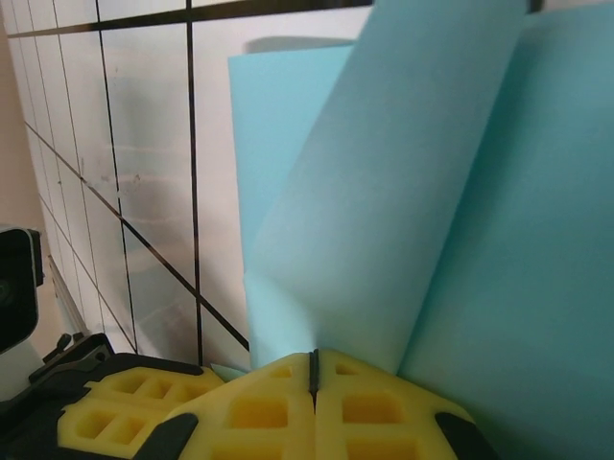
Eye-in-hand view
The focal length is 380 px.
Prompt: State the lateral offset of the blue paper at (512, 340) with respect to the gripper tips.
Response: 3.0cm to the right.

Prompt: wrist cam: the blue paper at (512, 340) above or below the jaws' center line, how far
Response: 3.1cm up.

